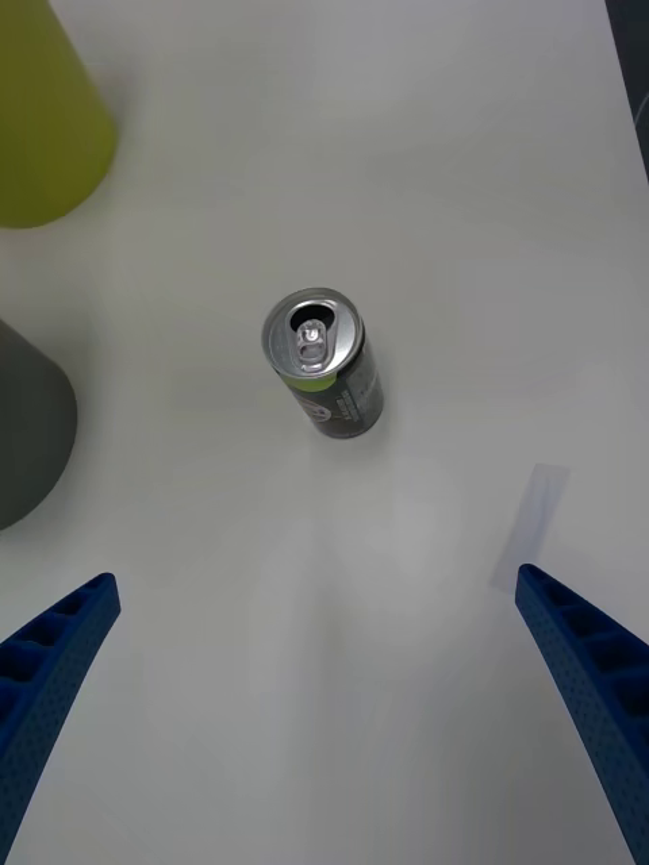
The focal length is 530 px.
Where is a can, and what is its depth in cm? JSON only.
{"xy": [323, 349], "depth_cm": 26.6}
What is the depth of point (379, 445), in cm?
35.3
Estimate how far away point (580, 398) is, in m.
0.34
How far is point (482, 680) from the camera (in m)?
0.30
